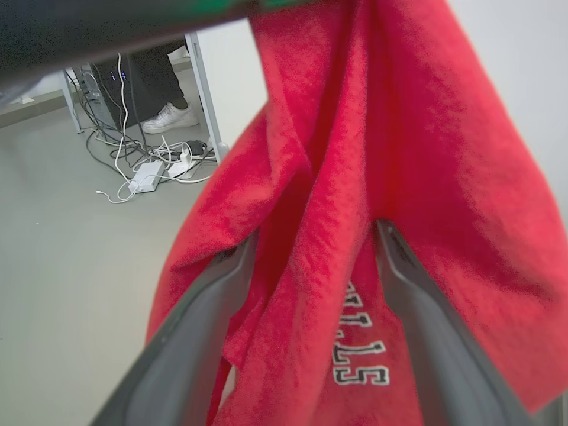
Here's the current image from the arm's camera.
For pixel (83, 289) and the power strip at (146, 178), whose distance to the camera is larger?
The power strip at (146, 178) is further away.
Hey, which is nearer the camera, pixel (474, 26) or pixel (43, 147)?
Pixel (474, 26) is the nearer one.
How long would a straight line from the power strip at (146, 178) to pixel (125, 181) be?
It's about 10.8 cm.
